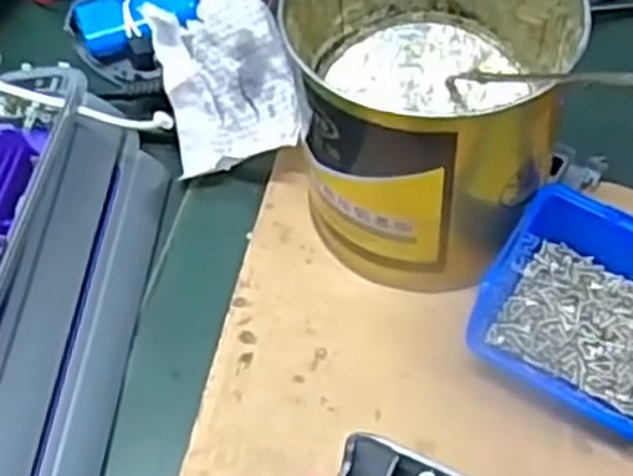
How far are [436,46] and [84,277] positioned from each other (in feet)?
0.65

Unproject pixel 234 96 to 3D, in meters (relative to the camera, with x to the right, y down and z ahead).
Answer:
(-0.041, -0.072, 0.441)

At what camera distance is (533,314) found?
0.38 m

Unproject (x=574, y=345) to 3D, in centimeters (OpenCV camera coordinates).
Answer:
(11.6, 4.8, 37.8)

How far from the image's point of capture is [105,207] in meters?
0.42

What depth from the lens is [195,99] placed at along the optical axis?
448 mm

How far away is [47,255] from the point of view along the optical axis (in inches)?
15.21

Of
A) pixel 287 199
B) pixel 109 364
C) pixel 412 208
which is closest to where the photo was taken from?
pixel 412 208

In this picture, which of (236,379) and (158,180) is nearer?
(236,379)

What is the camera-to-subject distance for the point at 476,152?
1.178 feet

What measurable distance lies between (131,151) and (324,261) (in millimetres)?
114

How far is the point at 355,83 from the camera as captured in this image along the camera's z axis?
0.41 m

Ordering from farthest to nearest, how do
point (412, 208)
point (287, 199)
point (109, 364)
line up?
point (287, 199), point (109, 364), point (412, 208)

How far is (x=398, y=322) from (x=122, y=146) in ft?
0.54

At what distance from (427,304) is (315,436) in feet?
0.27

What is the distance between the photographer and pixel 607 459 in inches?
14.35

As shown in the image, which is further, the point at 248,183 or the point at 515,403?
the point at 248,183

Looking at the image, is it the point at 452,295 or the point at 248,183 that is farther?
the point at 248,183

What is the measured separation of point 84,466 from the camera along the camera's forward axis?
37.1 centimetres

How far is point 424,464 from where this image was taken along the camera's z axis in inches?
12.28

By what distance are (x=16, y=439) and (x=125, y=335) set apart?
0.07 m

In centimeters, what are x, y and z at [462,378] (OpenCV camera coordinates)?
(6.7, 6.4, 38.4)

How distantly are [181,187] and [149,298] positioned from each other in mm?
67
